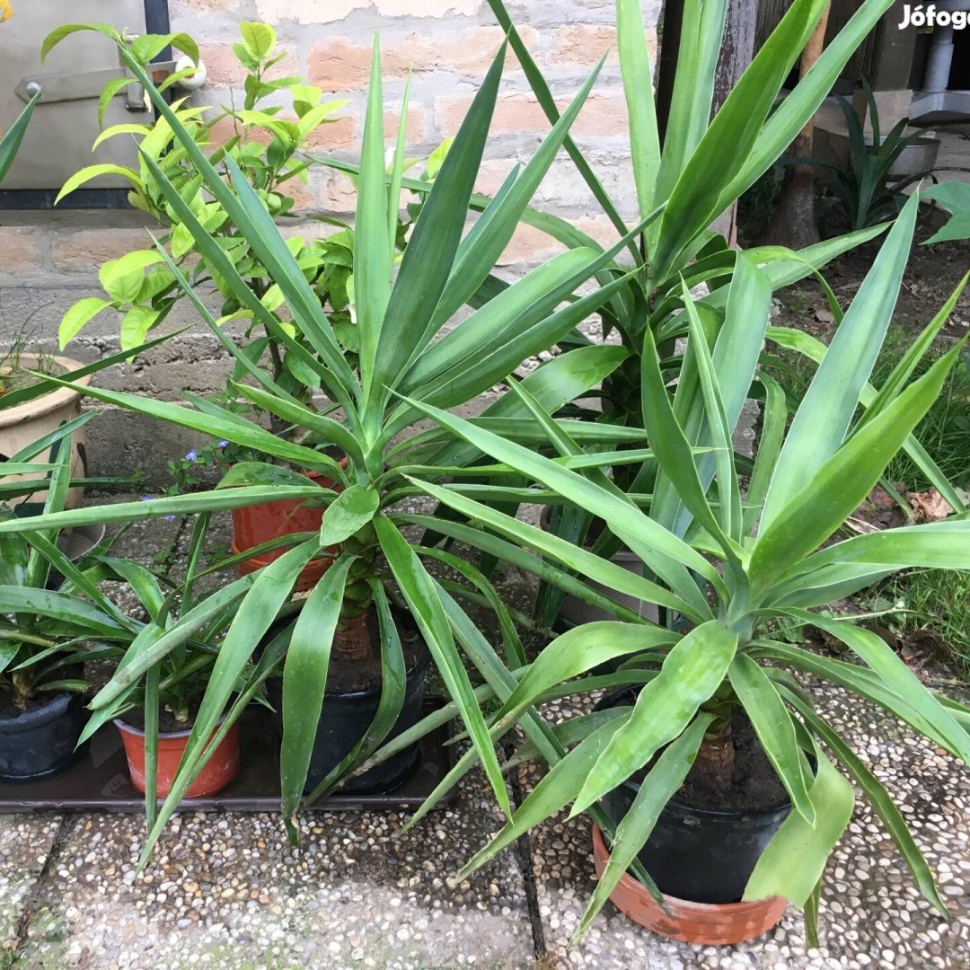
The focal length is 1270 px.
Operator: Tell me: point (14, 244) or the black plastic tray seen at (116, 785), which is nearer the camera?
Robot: black plastic tray seen at (116, 785)
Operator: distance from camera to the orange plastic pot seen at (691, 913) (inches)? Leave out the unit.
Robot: 38.7
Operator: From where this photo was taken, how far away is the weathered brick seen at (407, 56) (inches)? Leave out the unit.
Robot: 57.6
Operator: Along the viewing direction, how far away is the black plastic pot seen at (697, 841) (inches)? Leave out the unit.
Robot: 37.7
